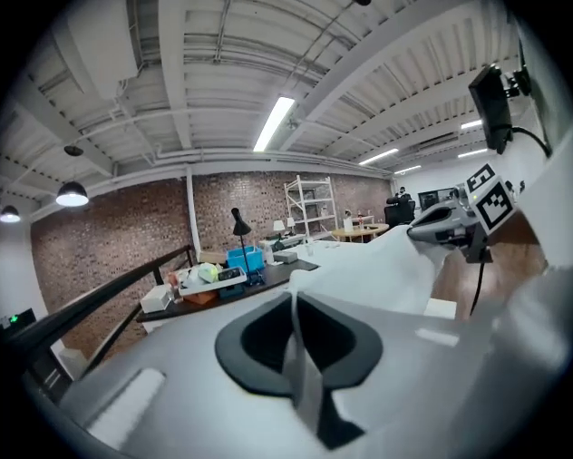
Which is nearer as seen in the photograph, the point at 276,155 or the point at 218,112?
the point at 218,112

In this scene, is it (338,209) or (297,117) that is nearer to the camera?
(297,117)

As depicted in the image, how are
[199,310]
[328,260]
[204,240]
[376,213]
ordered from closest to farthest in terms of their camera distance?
1. [199,310]
2. [328,260]
3. [204,240]
4. [376,213]

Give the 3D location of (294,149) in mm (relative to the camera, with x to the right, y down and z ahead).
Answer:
(199, -2137, 3326)

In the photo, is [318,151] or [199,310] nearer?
[199,310]

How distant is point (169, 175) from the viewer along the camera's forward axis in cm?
218.4

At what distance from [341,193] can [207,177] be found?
150.73 inches

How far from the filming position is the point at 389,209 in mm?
2890

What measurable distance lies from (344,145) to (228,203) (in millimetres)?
3147

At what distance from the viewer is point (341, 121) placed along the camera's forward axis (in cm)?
233.1

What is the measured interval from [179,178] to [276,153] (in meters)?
2.125

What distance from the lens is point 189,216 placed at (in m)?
2.330

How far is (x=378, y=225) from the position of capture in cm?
205.8

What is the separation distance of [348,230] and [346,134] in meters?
2.003

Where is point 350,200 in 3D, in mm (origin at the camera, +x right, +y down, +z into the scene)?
(2188, -1005, 4380)

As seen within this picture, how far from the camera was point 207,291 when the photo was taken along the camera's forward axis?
0.672 meters

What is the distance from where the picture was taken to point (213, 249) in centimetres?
258.9

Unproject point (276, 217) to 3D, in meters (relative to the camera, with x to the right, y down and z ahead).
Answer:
(-0.245, -0.289, 3.213)

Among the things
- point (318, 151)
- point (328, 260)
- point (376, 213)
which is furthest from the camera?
point (376, 213)

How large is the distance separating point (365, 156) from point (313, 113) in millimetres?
3373

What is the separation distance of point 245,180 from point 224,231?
1.213 meters

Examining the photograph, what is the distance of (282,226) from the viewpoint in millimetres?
2447

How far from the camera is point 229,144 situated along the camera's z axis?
8.540 feet
